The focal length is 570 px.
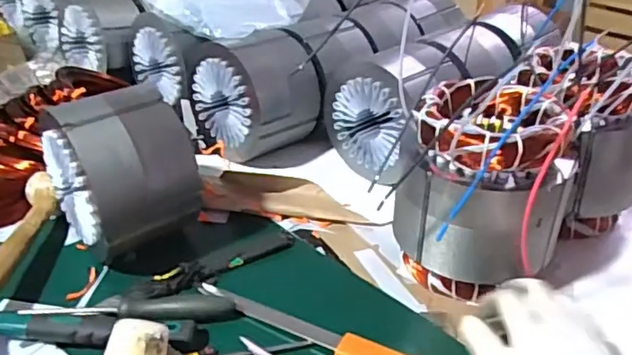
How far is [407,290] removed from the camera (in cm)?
56.2

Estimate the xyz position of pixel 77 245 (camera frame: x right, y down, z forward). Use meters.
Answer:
(-0.254, 0.072, 0.610)

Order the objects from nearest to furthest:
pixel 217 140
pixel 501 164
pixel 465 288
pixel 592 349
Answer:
pixel 592 349 < pixel 501 164 < pixel 465 288 < pixel 217 140

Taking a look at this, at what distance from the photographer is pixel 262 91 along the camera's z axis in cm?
69.1

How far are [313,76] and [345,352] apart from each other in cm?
38.4

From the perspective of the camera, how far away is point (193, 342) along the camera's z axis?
0.485 metres

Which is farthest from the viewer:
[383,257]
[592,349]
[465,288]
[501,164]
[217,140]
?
[217,140]

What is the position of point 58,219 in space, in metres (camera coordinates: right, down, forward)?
(-0.280, 0.046, 0.623)

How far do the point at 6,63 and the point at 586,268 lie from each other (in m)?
0.920

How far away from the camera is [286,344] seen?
49.8 cm

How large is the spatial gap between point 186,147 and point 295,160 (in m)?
0.233

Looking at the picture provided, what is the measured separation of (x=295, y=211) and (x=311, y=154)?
13.0cm

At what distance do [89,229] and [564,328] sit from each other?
420mm

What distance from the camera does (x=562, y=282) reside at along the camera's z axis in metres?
0.568

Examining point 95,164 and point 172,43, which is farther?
point 172,43

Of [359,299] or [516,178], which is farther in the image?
[359,299]

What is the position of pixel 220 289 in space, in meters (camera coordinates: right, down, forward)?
(-0.092, 0.109, 0.556)

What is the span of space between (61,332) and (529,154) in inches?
16.53

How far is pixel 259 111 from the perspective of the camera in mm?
693

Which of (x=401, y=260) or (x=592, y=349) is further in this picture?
(x=401, y=260)

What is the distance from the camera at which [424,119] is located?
494 millimetres

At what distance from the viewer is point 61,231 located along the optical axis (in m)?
0.618

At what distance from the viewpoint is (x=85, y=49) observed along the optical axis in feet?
2.820
